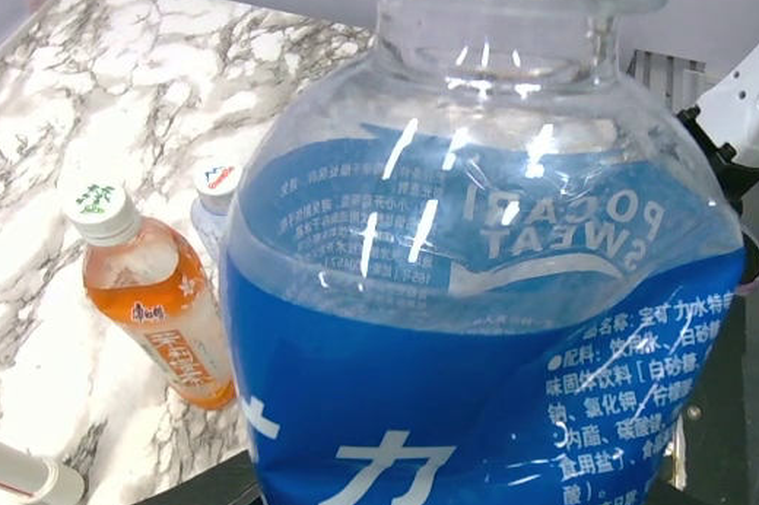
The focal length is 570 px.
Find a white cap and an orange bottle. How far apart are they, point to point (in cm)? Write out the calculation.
White cap: pixel (216, 181), depth ~ 35.5 cm
Orange bottle: pixel (145, 276), depth ~ 32.4 cm
Offset in the image plane ~ 6.8 cm
Depth offset = 35.5 - 32.4 = 3.1 cm
Distance = sqrt(offset in the image plane**2 + depth offset**2) = sqrt(6.8**2 + 3.1**2) = 7.5 cm
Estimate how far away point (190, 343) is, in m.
0.377
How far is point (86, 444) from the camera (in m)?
0.450
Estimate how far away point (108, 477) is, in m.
0.439
